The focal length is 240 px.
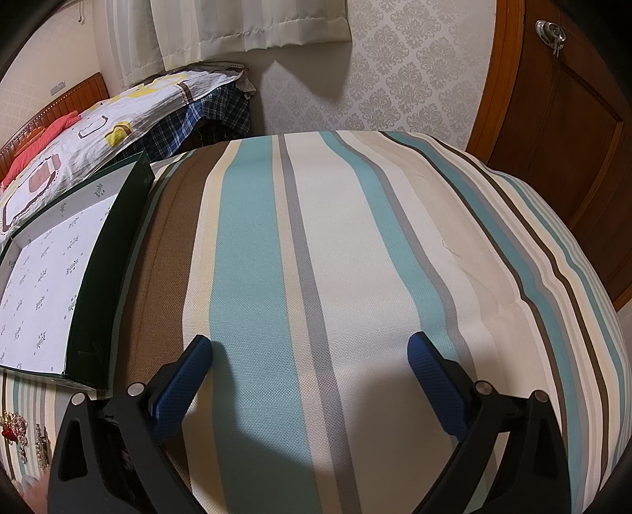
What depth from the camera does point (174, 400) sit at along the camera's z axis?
0.219 feet

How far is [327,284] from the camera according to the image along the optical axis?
0.132 metres

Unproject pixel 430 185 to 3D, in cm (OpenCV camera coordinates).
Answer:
(10.8, -7.7, 18.7)

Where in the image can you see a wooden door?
(569,138)

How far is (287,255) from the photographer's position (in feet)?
0.472

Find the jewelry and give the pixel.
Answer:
(15, 428)

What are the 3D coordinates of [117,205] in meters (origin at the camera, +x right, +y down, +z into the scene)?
(-0.144, -0.050, 0.136)

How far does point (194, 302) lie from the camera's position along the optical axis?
125mm

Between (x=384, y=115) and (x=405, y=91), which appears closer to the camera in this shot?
(x=405, y=91)

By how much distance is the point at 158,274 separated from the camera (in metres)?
0.137

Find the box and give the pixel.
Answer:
[98, 269]

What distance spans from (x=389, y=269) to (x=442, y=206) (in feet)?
0.287

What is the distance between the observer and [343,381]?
0.101 meters

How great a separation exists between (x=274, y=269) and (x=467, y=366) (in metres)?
0.121

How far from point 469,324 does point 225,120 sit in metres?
0.870

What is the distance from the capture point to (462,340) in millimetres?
109

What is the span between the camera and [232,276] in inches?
5.32

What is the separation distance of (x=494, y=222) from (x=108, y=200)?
1.274ft

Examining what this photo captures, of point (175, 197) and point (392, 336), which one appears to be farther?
point (175, 197)

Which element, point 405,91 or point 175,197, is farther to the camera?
point 405,91
